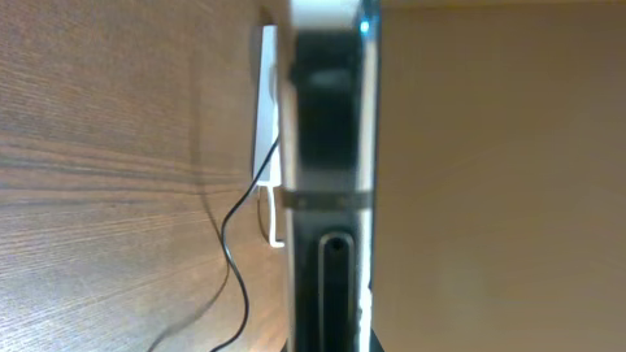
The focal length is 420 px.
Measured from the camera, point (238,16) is 19 inches away.
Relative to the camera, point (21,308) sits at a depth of 10 inches.
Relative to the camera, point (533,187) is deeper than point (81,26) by 22 inches.
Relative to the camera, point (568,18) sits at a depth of 33 inches.
